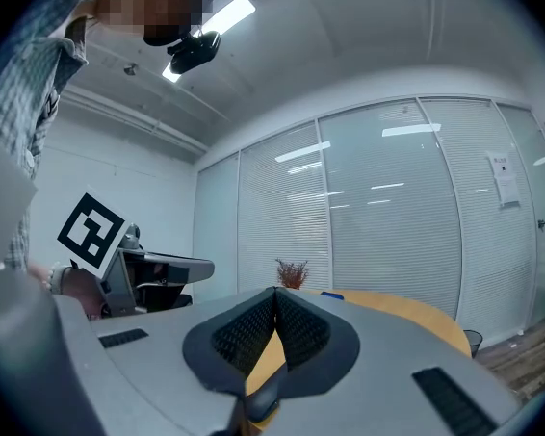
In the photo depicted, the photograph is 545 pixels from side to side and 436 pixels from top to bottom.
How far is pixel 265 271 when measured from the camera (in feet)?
4.67

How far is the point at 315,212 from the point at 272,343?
3.331 feet

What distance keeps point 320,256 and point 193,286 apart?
216.7 centimetres

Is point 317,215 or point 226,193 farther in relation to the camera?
point 226,193

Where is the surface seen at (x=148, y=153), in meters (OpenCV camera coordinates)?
(-2.072, -1.075, 1.902)

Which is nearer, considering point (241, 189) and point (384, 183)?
point (384, 183)

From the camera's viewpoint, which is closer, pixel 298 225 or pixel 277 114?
pixel 298 225

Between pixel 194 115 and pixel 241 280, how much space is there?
272.5cm

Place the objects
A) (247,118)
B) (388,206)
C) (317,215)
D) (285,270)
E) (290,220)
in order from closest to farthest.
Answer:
(285,270)
(388,206)
(317,215)
(290,220)
(247,118)

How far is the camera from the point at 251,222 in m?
1.59

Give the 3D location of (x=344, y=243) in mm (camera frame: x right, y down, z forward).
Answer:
(564, 205, 1061)

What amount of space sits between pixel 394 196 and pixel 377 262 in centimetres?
50.9

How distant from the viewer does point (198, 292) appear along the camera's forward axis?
80.60 inches

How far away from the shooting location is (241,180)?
176.7cm

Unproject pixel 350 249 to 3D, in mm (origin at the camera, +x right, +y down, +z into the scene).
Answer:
(608, 248, 1028)

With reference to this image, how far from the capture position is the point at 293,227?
4.319ft

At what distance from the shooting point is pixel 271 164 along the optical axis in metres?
1.55

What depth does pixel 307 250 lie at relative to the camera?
1218 mm

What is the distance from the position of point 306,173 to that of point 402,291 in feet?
4.12

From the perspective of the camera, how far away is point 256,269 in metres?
1.48

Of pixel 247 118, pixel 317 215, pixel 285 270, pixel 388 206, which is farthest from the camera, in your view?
pixel 247 118

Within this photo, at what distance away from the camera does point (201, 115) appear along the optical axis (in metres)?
2.17

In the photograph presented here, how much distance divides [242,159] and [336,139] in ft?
3.85
